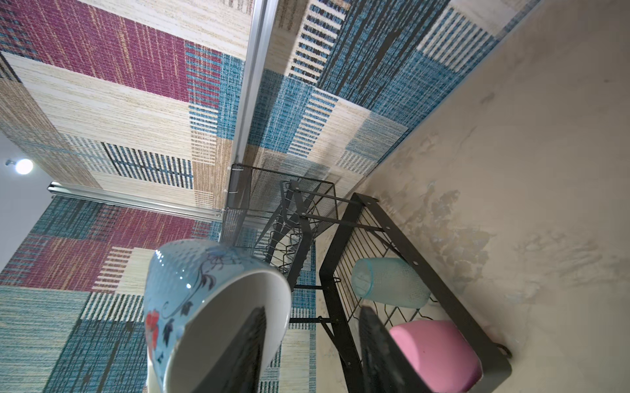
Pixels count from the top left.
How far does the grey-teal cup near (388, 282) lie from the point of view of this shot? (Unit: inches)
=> approx. 14.0 in
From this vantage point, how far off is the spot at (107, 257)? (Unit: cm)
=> approx. 72.9 cm
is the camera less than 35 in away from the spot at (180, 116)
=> yes
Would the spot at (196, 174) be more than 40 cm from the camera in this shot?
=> yes
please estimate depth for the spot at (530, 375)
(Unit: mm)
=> approx. 260 mm
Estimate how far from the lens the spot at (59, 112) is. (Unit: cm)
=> approx. 50.2 cm
